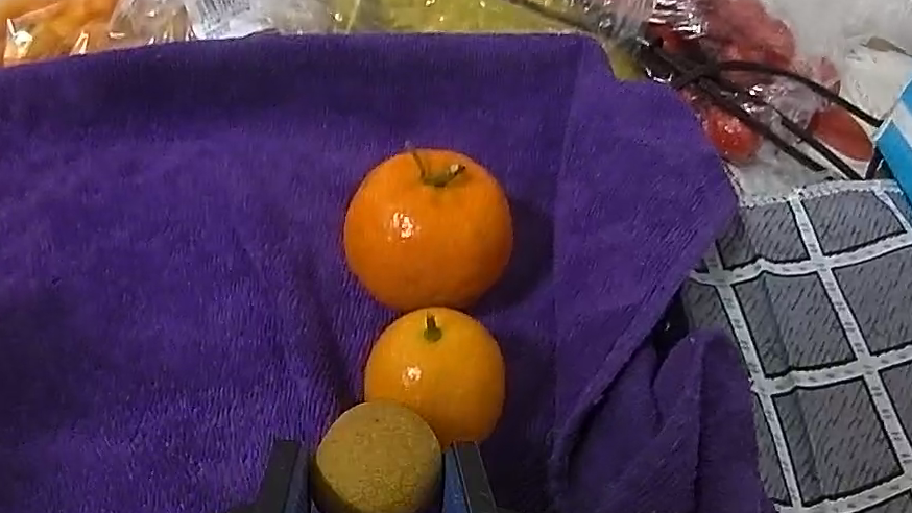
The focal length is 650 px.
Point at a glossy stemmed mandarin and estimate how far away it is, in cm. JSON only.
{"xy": [434, 373], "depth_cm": 12.8}
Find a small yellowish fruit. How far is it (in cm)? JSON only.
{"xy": [377, 467], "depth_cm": 10.9}
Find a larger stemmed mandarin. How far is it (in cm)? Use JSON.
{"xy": [427, 227], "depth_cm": 15.0}
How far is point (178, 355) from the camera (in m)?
0.168
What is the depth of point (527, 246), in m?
0.184
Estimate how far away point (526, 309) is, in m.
0.169
